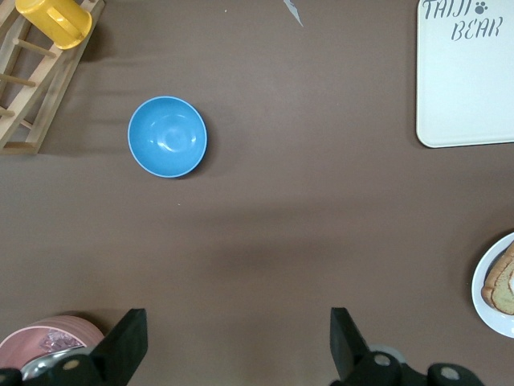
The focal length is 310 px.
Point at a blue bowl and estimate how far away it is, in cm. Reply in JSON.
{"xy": [166, 128], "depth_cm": 55.4}
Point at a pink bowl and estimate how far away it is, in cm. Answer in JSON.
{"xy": [20, 347], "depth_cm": 59.8}
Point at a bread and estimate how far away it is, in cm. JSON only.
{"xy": [499, 285], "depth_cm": 56.2}
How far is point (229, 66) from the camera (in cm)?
54.6
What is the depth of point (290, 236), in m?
0.596
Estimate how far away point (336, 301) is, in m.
0.615
